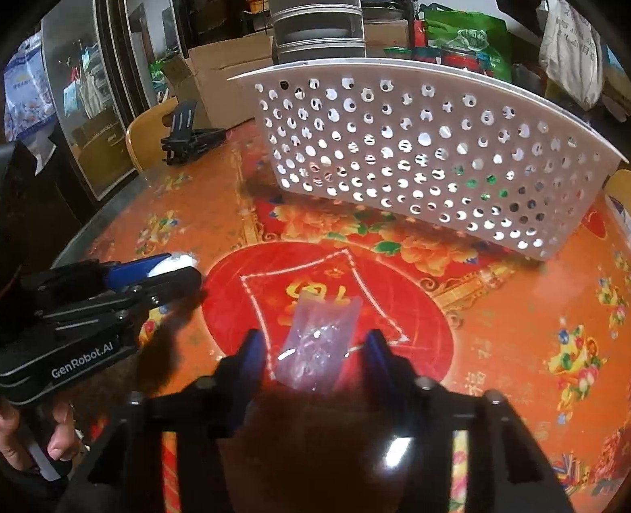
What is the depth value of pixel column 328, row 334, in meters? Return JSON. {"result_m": 0.142}
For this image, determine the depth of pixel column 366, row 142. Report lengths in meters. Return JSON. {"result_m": 0.151}
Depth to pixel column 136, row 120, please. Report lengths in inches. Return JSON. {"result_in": 16.9}
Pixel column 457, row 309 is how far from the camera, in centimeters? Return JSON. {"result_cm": 14.2}
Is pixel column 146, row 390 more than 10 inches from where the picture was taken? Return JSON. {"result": false}
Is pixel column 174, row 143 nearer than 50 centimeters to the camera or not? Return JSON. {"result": true}
